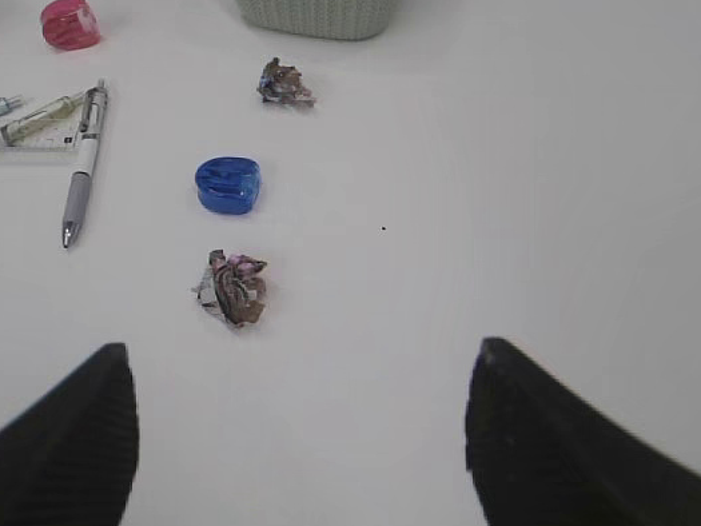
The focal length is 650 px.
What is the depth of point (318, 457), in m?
0.332
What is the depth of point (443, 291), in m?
0.390
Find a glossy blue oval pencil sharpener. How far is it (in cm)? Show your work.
Location: (227, 180)
Edges: (198, 186), (259, 186)
Size in the image = 259 - 198 = 61 px
Real size ≈ 3.9 cm
Distance = focal length * real size / size in the image = 650 * 3.9 / 61 = 41.6 cm
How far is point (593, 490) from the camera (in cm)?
7.3
